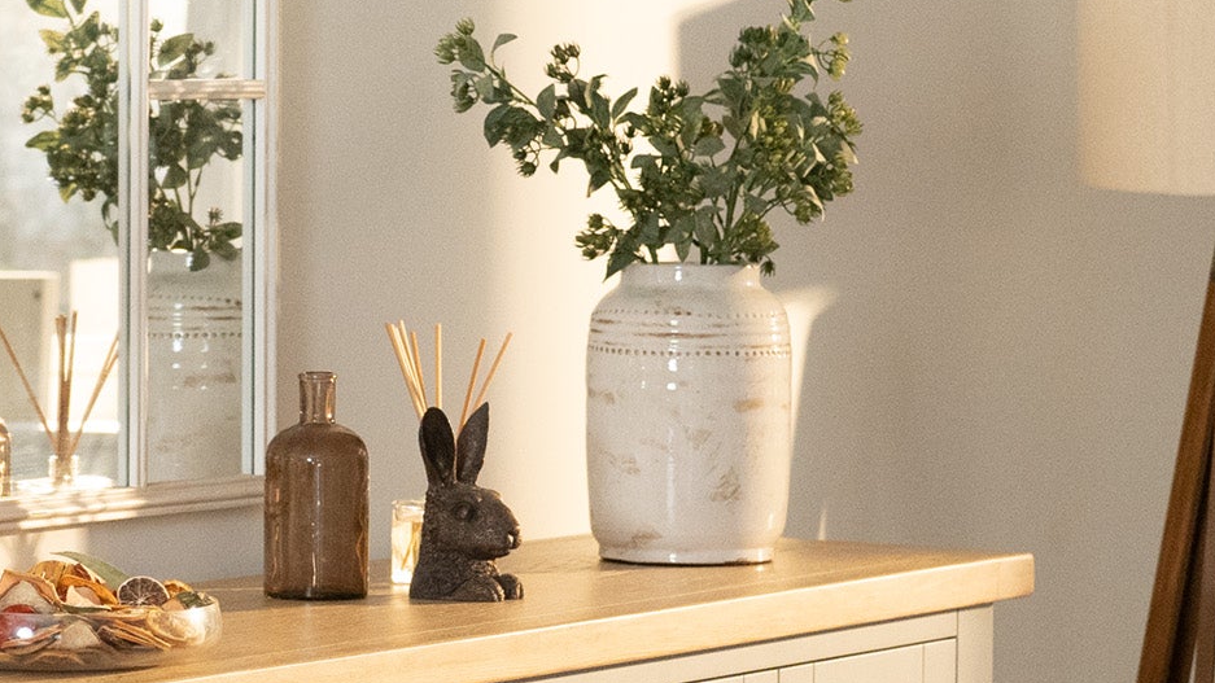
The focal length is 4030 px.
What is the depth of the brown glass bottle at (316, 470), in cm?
386.9
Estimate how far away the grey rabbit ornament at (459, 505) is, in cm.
389.1
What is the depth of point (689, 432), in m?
4.156
